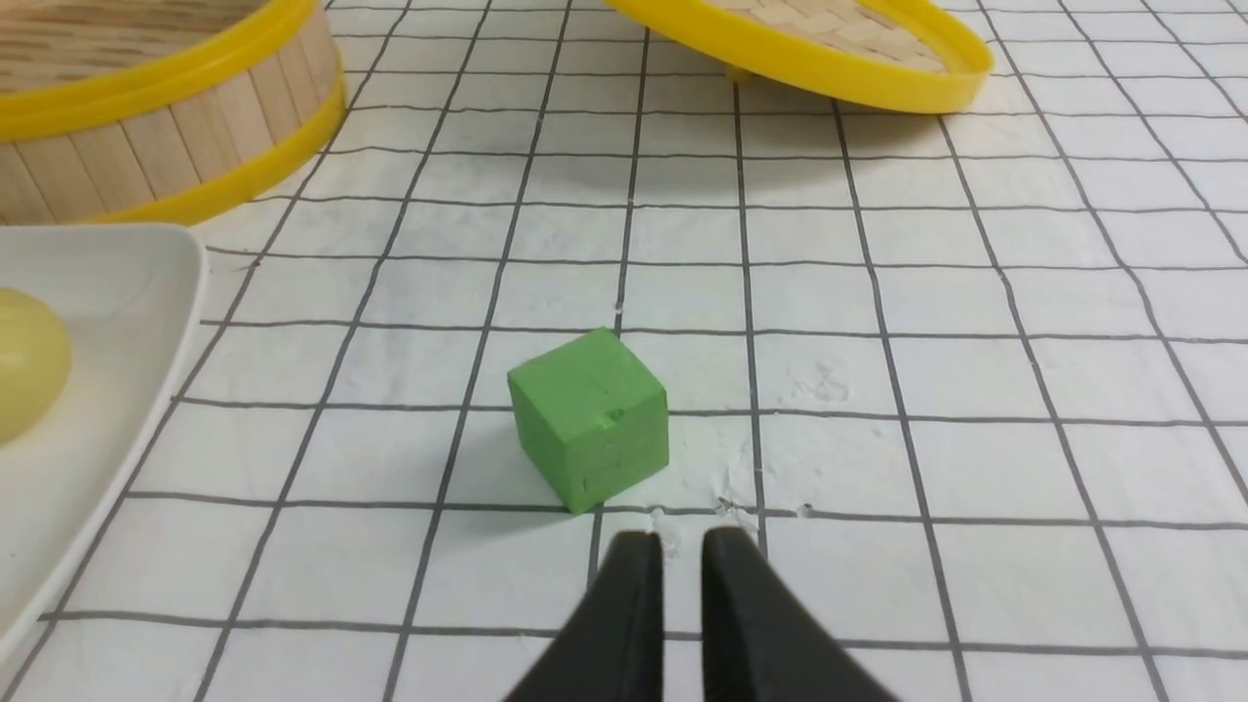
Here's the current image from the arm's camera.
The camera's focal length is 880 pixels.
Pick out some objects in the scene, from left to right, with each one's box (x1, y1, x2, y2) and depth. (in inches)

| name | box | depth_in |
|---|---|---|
| round wooden basket | [0, 0, 345, 225] | 13.7 |
| yellow ball | [0, 288, 72, 445] | 10.7 |
| white tray | [0, 225, 208, 661] | 12.7 |
| green cube | [508, 329, 669, 515] | 9.7 |
| yellow basket lid | [605, 0, 994, 114] | 18.3 |

